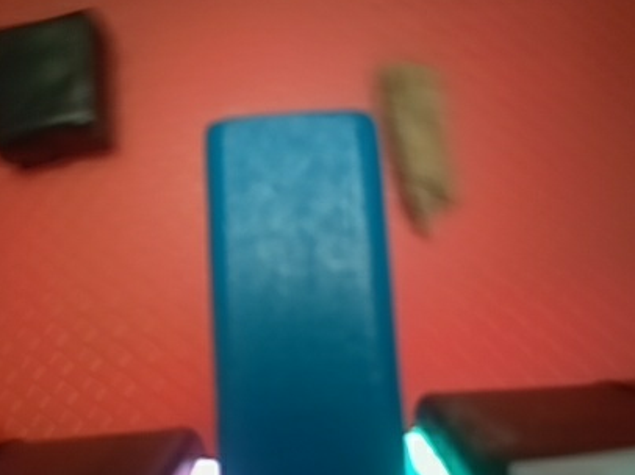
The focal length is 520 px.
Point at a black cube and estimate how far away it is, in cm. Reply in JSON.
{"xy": [46, 63], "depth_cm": 17.6}
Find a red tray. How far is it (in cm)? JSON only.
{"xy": [598, 253], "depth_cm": 20.1}
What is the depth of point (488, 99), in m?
0.20
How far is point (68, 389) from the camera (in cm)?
19.7
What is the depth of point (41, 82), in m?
0.18
